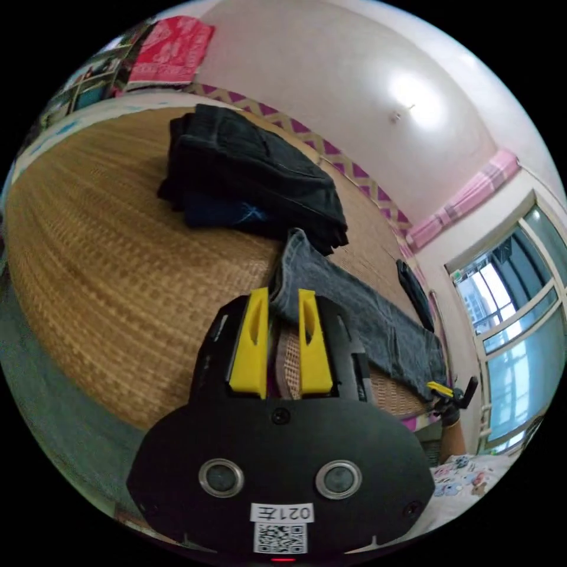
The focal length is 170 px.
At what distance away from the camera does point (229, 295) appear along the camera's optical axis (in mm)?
181

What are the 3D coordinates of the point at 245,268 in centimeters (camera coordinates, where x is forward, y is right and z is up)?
(21.2, -5.4, 2.5)

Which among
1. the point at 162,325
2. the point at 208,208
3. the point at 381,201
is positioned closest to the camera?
the point at 162,325

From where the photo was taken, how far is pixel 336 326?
0.288 feet

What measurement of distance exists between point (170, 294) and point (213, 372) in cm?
11.7

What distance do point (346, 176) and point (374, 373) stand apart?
180.9cm

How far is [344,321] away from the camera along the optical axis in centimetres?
9.1

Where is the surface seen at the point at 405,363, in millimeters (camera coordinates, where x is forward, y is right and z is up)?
(343, 310, -199)

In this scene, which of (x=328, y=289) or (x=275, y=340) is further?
(x=328, y=289)

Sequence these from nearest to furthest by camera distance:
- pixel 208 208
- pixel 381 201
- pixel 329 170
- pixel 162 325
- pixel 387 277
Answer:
pixel 162 325
pixel 208 208
pixel 387 277
pixel 329 170
pixel 381 201

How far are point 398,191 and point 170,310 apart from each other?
210.8 centimetres

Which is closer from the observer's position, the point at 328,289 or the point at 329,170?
the point at 328,289

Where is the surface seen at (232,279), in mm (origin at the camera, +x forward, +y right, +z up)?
(193, -65, 10)

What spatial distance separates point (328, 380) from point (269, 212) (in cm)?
22.8

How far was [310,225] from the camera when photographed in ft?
0.916

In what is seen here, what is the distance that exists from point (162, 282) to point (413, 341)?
2.100 ft

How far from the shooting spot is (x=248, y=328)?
0.086m

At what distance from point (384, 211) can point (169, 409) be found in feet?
7.170

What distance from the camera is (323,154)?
4.286ft

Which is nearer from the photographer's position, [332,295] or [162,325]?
[162,325]

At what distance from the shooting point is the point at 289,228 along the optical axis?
0.878 feet

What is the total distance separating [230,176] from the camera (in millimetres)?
163

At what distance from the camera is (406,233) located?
170.1 centimetres
